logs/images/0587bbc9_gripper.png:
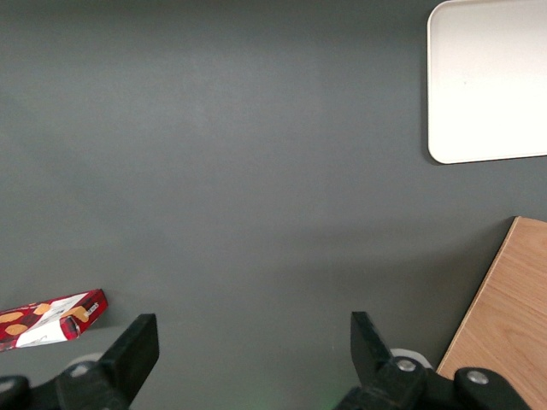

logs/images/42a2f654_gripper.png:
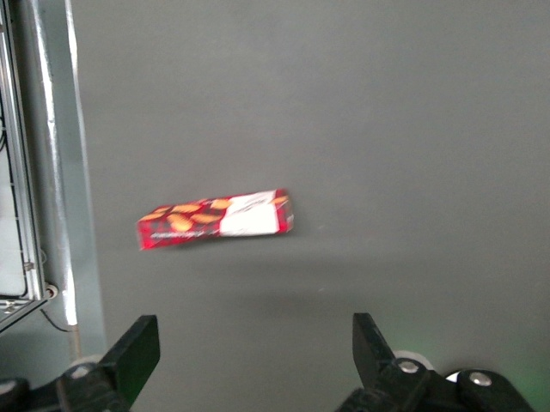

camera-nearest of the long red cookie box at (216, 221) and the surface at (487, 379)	The surface at (487, 379)
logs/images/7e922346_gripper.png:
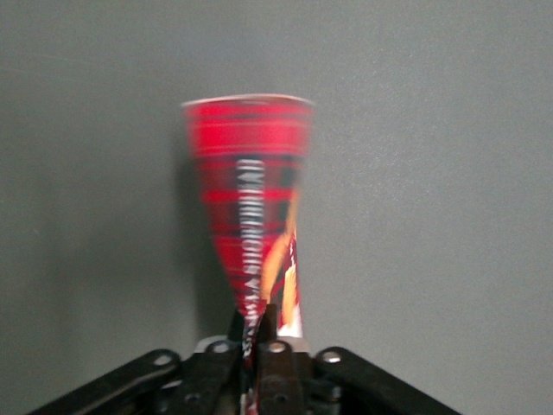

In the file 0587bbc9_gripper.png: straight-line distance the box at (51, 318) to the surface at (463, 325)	29 in
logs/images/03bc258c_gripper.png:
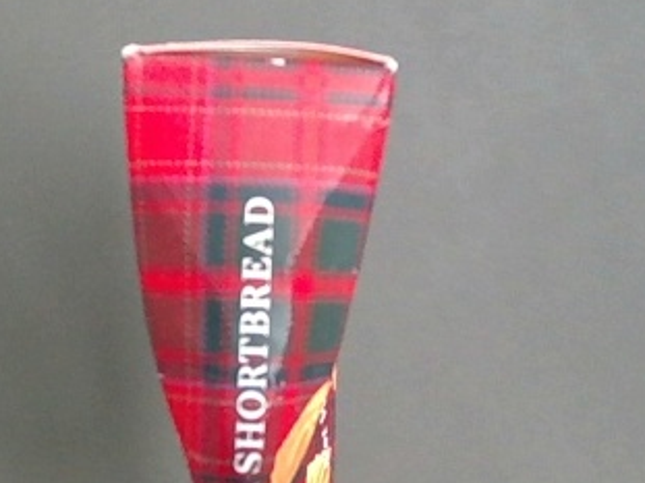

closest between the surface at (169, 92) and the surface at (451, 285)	The surface at (169, 92)
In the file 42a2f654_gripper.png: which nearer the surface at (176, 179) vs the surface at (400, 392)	The surface at (400, 392)
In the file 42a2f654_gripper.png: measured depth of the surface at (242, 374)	25 in
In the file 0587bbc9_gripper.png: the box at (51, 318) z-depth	22 in
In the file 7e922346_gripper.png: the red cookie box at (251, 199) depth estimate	6 in
